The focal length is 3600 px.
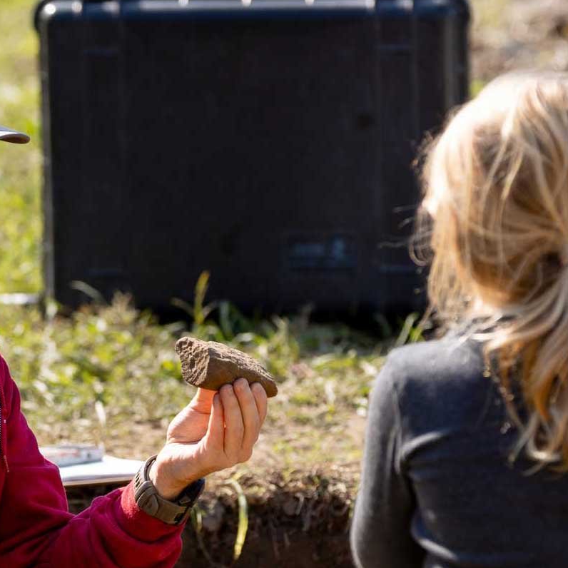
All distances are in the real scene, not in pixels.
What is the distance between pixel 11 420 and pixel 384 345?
3.84 meters

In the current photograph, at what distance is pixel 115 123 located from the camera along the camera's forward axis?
10574mm

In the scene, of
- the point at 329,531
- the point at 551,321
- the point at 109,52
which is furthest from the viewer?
the point at 109,52

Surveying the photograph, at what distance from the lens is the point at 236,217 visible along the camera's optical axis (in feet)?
35.1

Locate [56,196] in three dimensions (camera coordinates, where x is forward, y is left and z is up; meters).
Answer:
(10.71, 0.68, 0.26)

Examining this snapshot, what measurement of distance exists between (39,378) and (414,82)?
1.44 m

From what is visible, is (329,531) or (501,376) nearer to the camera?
(501,376)

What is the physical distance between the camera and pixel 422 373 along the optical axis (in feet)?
16.5

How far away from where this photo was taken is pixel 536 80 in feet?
16.6

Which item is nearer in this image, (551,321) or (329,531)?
(551,321)

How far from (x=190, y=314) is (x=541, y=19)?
8846mm

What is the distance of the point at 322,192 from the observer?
1063cm

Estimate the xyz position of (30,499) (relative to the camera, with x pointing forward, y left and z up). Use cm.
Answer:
(677, 48, -41)

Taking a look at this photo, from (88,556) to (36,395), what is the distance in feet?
10.8

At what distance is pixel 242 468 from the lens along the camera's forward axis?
8731 millimetres

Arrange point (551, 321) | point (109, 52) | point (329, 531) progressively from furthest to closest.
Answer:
point (109, 52) > point (329, 531) > point (551, 321)

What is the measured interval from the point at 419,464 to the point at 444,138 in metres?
0.47

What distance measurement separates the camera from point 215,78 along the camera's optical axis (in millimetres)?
10504

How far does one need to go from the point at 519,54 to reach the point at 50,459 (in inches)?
375

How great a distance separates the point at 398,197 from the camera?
34.9 ft

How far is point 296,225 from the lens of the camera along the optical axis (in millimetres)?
10709

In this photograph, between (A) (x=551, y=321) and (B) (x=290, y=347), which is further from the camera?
(B) (x=290, y=347)

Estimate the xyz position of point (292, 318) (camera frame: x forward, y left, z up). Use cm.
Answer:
(1083, -2, -10)
